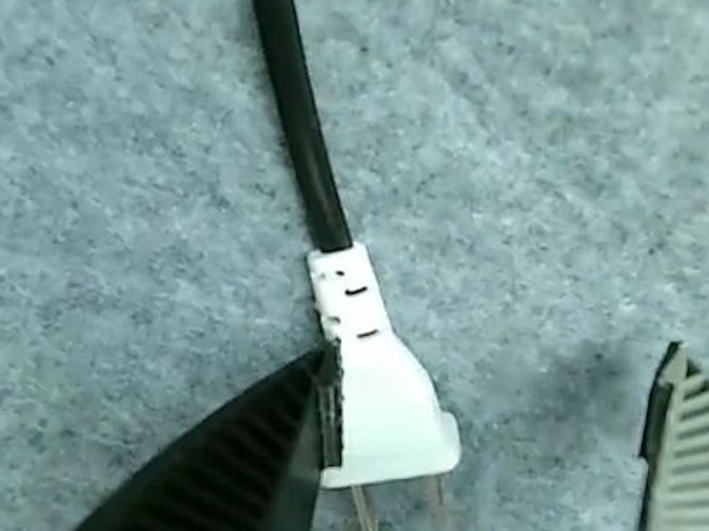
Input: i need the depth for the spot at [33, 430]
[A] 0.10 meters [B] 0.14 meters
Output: [B] 0.14 meters
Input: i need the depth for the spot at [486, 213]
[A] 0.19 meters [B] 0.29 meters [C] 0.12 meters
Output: [C] 0.12 meters
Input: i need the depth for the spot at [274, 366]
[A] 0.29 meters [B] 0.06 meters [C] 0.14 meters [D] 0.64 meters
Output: [C] 0.14 meters
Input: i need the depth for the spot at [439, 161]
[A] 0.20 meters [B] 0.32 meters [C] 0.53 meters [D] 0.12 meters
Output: [D] 0.12 meters
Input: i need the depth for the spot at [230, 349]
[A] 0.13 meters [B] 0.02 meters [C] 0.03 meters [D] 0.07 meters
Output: [A] 0.13 meters
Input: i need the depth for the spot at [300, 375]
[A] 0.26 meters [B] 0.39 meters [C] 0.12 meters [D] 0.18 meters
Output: [C] 0.12 meters
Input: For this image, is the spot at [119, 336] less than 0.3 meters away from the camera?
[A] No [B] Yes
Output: [B] Yes
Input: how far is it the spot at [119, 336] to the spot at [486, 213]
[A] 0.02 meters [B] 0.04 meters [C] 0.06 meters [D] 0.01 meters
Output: [C] 0.06 meters
